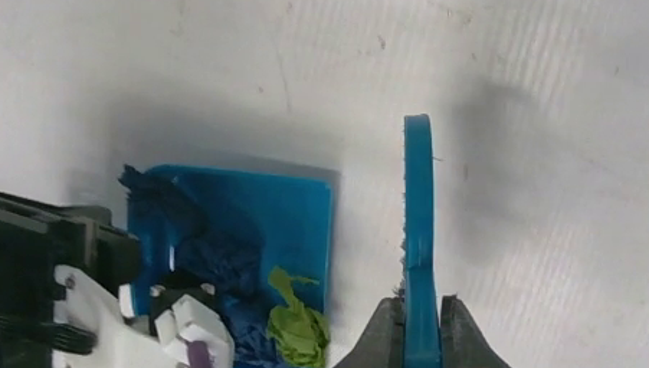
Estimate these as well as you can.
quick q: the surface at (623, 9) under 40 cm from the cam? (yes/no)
Yes
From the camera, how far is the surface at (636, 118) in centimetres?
25.3 cm
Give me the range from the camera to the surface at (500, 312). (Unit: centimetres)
30.2 cm
